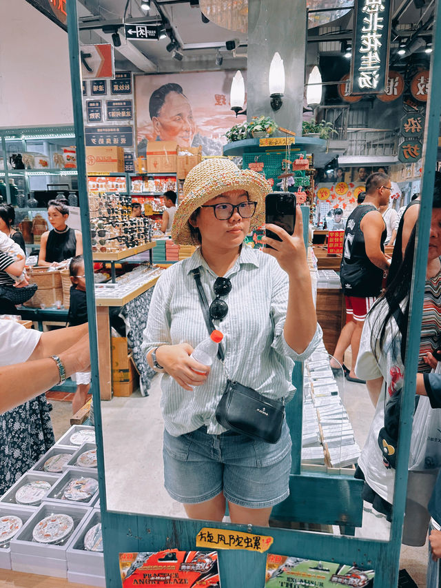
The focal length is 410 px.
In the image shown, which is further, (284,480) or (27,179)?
(27,179)

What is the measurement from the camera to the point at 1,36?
244 centimetres

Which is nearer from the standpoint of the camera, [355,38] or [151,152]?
[355,38]

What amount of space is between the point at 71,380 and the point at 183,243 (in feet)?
10.5

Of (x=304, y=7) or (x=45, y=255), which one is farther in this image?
(x=45, y=255)

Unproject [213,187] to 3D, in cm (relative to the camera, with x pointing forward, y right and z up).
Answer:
(98, -2, 26)

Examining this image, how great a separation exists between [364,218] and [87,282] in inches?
30.0

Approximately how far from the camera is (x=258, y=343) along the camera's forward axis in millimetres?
1055

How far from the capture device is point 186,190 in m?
1.06

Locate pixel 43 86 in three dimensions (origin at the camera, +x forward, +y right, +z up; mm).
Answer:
(2467, -1075, 1257)

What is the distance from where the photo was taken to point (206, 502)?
1174mm

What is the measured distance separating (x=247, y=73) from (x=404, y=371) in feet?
3.01

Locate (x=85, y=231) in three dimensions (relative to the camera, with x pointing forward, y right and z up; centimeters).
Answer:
(103, -34, 16)

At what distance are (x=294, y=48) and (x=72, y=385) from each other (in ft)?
11.9

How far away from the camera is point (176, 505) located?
1.17 metres

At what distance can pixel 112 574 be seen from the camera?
123cm

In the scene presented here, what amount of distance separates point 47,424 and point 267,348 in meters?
1.92

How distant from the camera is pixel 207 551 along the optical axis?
1165 mm

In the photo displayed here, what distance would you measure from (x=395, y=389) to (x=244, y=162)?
790 millimetres

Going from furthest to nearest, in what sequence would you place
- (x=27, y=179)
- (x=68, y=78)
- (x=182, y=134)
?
1. (x=27, y=179)
2. (x=68, y=78)
3. (x=182, y=134)

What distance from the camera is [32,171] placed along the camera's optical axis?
4801 millimetres

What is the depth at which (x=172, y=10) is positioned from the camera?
1341mm

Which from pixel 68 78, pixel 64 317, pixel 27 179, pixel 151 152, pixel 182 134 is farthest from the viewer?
pixel 27 179
